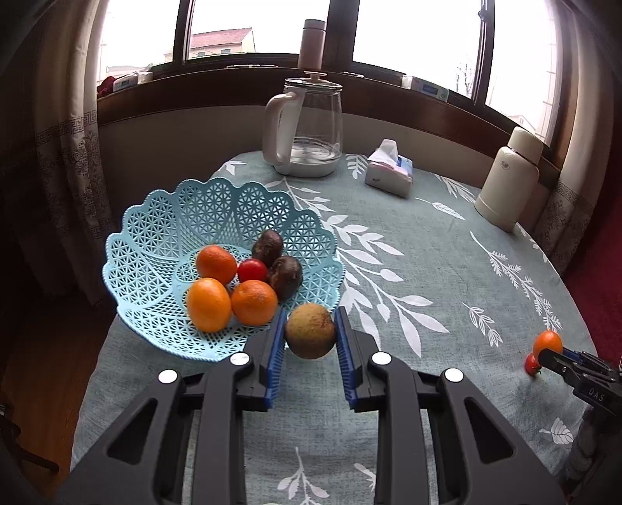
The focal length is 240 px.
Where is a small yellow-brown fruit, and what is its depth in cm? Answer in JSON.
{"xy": [310, 330], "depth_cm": 10.5}
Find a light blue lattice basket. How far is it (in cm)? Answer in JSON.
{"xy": [150, 272], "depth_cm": 19.2}
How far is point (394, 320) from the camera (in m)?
0.226
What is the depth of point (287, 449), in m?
0.126
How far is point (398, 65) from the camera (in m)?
0.581
